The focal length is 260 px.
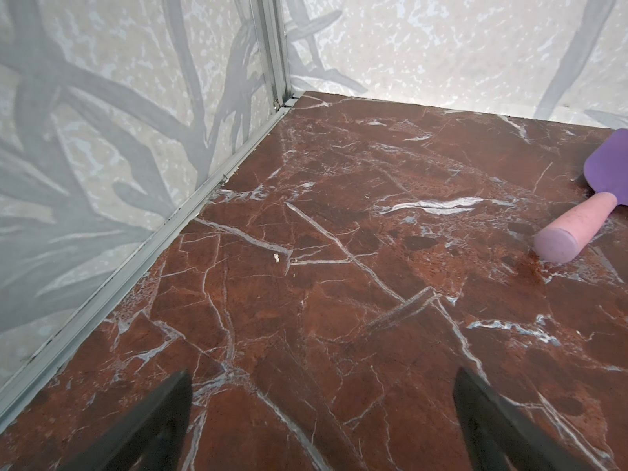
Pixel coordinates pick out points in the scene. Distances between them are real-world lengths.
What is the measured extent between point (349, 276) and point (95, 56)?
0.276 m

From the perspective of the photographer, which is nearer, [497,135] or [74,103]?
[74,103]

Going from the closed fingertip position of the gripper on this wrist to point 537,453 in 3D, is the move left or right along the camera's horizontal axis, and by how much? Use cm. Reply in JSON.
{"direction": "right", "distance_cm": 4.8}

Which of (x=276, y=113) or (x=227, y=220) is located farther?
(x=276, y=113)

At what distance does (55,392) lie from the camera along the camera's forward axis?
0.172 meters

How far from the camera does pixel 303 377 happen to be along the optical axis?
166mm

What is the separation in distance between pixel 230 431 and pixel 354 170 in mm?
237

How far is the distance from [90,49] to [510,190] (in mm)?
394

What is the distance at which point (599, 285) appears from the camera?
7.35 inches

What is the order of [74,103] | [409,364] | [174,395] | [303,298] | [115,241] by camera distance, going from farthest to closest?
[115,241]
[74,103]
[303,298]
[409,364]
[174,395]

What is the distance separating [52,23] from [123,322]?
0.704ft

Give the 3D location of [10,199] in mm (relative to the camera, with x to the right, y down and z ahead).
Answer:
(-227, -25, 205)

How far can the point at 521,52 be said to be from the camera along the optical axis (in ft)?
1.035

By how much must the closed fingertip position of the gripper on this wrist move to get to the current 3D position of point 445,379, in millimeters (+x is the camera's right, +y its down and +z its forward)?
(78, 31, 64)

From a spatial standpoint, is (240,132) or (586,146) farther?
(240,132)

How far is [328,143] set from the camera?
0.326 meters

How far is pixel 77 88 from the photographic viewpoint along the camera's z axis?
0.224 m

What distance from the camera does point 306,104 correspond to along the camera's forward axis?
0.392 m

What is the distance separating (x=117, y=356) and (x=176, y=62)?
0.279m

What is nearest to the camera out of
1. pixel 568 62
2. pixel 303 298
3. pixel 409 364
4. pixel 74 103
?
pixel 409 364

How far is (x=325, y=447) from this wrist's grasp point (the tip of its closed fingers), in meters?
0.076

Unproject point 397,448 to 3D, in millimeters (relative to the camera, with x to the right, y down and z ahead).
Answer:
(45, 107, 141)

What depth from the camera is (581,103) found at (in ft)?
1.062

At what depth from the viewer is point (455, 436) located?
142 mm

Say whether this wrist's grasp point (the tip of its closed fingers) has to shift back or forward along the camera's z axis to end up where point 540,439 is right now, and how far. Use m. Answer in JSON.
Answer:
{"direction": "back", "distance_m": 0.033}

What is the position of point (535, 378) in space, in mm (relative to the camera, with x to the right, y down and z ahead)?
(134, 80, 155)

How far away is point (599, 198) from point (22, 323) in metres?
0.491
